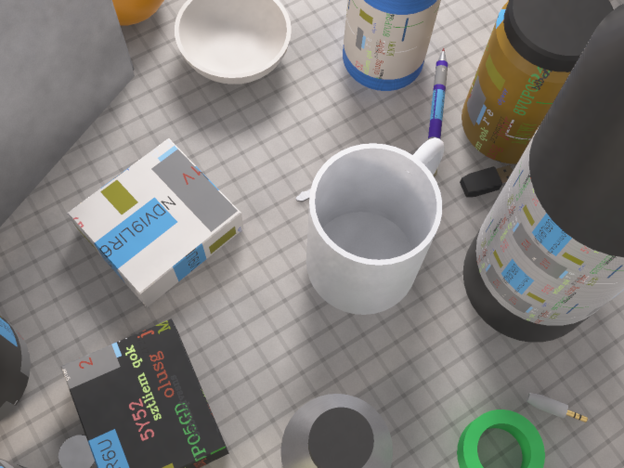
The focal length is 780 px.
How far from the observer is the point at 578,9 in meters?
0.440

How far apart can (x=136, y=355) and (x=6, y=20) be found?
19.5 centimetres

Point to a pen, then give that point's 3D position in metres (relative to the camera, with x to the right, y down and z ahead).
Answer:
(438,98), at (0.090, -0.096, 0.553)

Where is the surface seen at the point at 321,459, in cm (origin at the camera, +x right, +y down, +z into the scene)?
(0.4, 10.2, 35.3)

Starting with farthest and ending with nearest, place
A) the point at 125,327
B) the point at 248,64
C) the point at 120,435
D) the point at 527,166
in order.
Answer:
1. the point at 248,64
2. the point at 125,327
3. the point at 120,435
4. the point at 527,166

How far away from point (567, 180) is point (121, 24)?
358 millimetres

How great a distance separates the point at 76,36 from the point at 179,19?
0.297ft

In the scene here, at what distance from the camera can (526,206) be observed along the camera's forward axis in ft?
1.236

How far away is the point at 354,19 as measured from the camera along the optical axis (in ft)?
1.683

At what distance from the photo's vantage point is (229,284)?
50.6cm

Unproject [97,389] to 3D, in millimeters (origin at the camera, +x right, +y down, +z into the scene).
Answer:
(-121, 88, 449)

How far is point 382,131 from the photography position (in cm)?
55.2

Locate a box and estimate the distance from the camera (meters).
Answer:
(144, 404), 0.447 meters

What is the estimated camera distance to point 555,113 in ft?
1.094

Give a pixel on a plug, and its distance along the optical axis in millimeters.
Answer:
[552, 407], 472 millimeters

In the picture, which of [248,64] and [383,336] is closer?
[383,336]

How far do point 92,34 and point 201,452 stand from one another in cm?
26.1

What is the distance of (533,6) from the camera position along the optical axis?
17.32 inches

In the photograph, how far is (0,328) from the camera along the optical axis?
1.428ft

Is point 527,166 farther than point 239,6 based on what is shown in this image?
No
